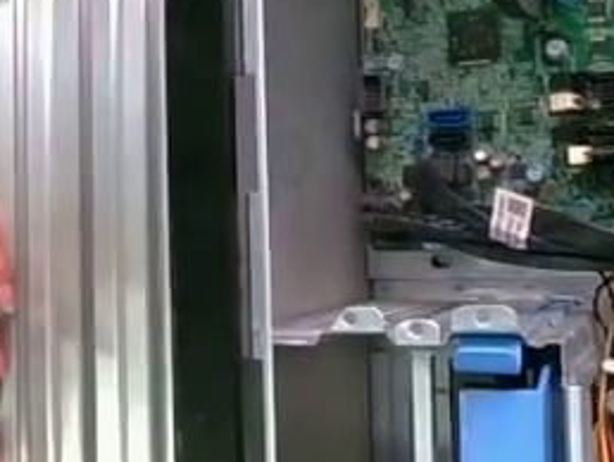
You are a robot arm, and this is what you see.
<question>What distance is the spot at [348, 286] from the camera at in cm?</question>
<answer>37.8 centimetres</answer>
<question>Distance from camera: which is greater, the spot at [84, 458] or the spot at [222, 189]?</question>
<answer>The spot at [84, 458]</answer>
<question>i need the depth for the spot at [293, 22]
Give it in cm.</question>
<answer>33.0 centimetres</answer>
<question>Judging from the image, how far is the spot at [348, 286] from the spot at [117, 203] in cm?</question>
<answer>14.6 centimetres</answer>
